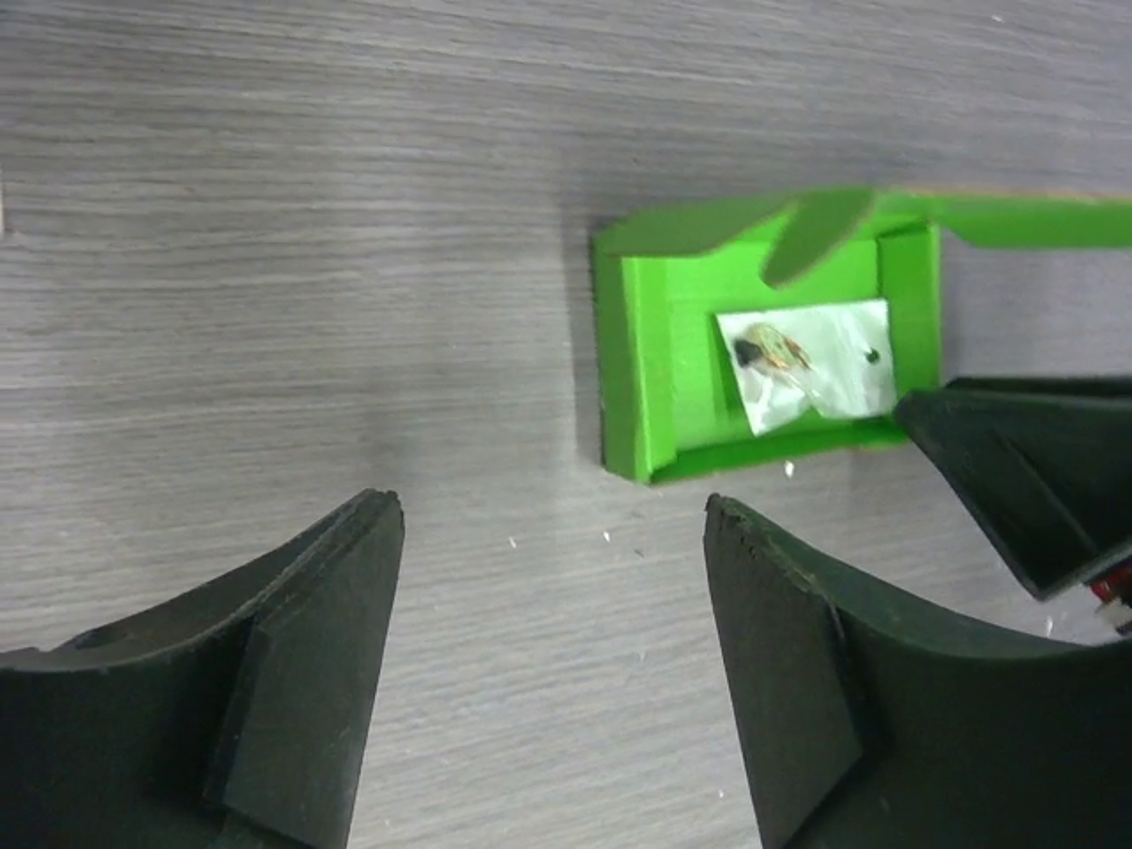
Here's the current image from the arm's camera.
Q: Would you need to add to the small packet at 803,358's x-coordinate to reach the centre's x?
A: No
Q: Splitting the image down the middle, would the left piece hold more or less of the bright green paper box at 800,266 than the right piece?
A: Less
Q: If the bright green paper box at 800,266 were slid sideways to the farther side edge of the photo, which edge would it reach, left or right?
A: Left
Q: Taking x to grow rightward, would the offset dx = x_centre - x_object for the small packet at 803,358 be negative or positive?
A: Negative
